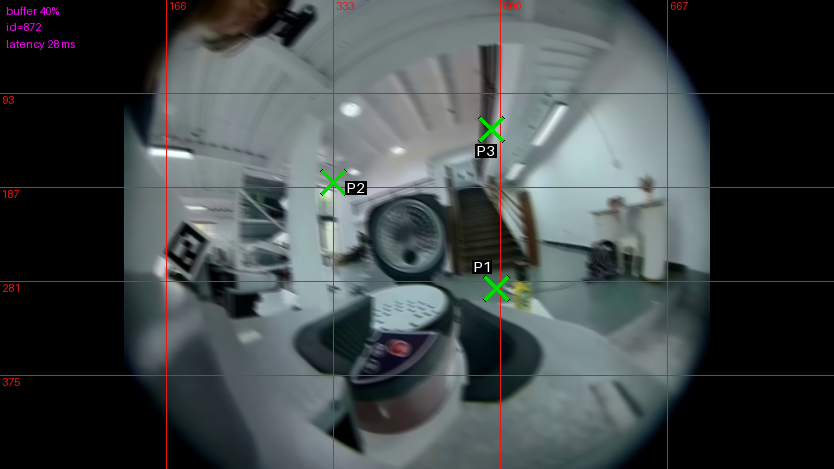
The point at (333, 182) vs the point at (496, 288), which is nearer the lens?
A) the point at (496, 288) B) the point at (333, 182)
A
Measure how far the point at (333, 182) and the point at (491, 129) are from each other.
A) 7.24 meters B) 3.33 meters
A
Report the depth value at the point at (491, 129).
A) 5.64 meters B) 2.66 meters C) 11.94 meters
B
